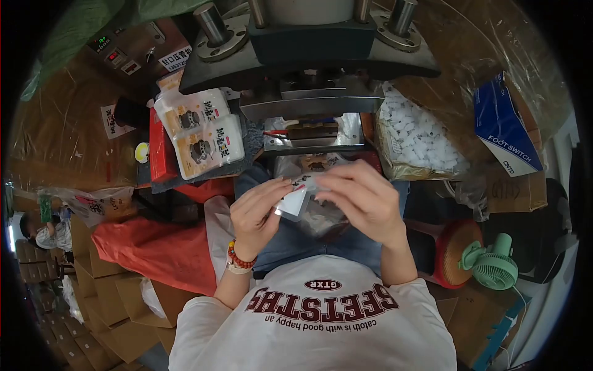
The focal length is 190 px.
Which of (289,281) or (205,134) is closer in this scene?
(289,281)

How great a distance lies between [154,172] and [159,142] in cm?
7.6

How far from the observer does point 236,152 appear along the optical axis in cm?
40.5

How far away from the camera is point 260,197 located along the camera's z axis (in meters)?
0.254

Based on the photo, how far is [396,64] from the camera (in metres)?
0.120

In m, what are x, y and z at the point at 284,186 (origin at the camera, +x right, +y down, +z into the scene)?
(-0.015, -0.008, 0.269)

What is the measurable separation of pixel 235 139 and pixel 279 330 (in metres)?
0.380

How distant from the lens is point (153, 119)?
1.260ft

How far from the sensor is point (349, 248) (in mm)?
524

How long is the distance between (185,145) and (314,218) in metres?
0.415

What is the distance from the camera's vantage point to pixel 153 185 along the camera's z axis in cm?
42.4

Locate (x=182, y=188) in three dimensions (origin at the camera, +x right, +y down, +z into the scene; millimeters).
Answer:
(-413, -13, 617)

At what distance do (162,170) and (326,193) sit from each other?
1.268 ft

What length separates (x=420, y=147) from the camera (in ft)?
1.105

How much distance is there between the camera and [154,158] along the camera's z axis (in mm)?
374

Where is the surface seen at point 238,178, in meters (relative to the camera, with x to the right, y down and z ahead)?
(-0.172, -0.039, 0.569)

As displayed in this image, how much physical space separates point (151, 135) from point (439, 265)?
112.8 cm

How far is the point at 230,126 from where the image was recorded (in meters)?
0.401

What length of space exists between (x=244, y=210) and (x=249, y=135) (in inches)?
8.96
